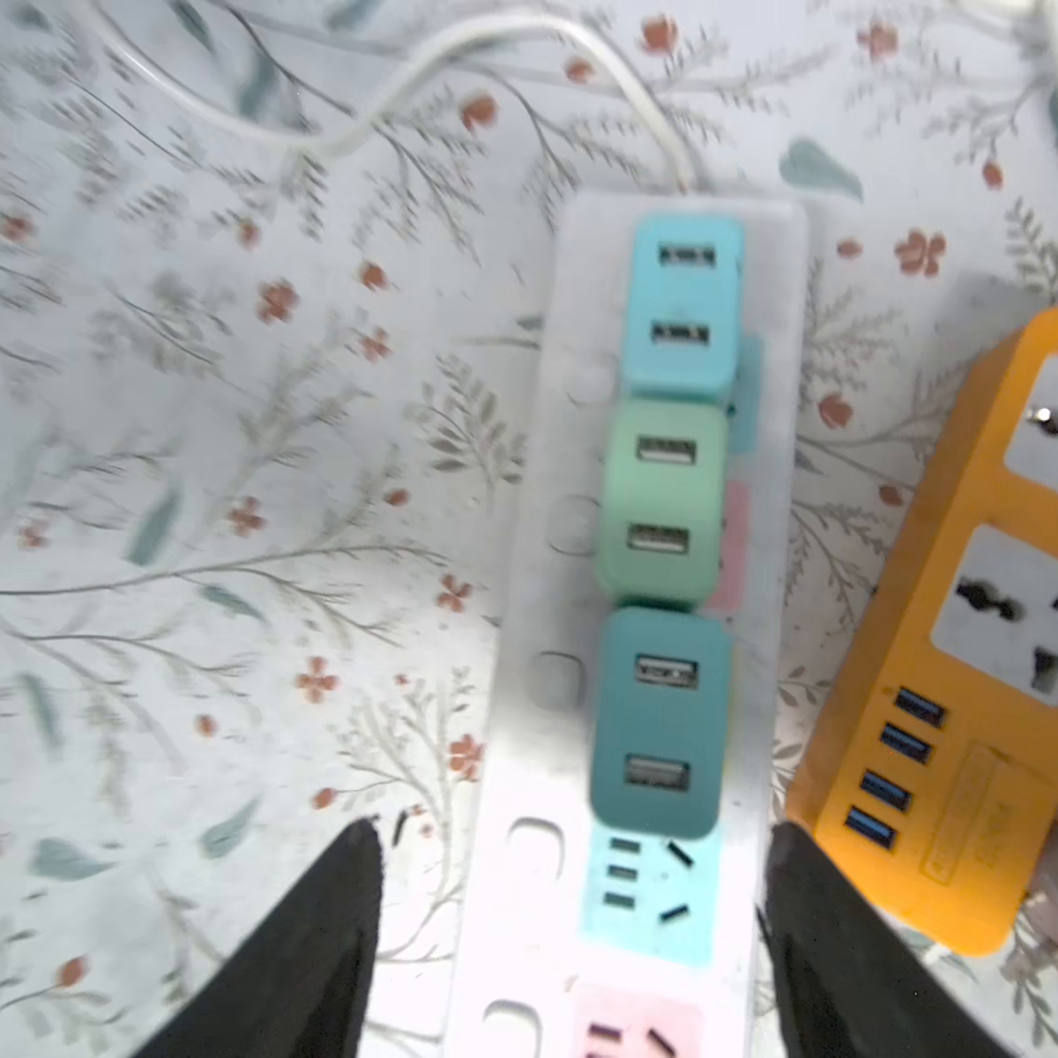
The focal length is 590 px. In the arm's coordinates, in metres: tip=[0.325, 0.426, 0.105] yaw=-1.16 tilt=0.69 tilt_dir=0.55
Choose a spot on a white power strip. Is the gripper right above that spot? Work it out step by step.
White power strip: at (518, 808)
Going straight down, the gripper lands at: (593, 823)
Gap right in the image ≈ -0.024 m
Gap up in the image ≈ -0.007 m (measured parallel to the ground, though from here the point appears above the landing spot)
Image right, in the arm's axes = (cos(yaw), sin(yaw)) = (cos(-1.16), sin(-1.16)) = (0.399, -0.917)
Image up, in the arm's axes = (-sin(yaw), cos(yaw)) = (0.917, 0.399)
Move = gap right × image right + gap up × image up = -0.024 × (0.399, -0.917) + (-0.007) × (0.917, 0.399) = (-0.016, 0.019) m
Goal = tip + move = (0.325, 0.426) + (-0.016, 0.019) = (0.309, 0.445) m
Length of the move = √((-0.016)² + 0.019²) = 0.025 m
Lined up (within 0.02 m)? 0.025 ≥ 0.02, so no
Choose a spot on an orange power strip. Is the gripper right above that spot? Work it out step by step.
Orange power strip: at (1012, 597)
Going straight down, the gripper lands at: (593, 823)
Gap right in the image ≈ 0.107 m
Gap up in the image ≈ 0.045 m
Image right, in the arm's axes = (cos(yaw), sin(yaw)) = (cos(-1.16), sin(-1.16)) = (0.399, -0.917)
Image up, in the arm's axes = (-sin(yaw), cos(yaw)) = (0.917, 0.399)
Move = gap right × image right + gap up × image up = 0.107 × (0.399, -0.917) + 0.045 × (0.917, 0.399) = (0.084, -0.080) m
Goal = tip + move = (0.325, 0.426) + (0.084, -0.080) = (0.409, 0.346) m
Length of the move = √(0.084² + (-0.080)²) = 0.116 m
Lined up (within 0.02 m)? 0.116 ≥ 0.02, so no
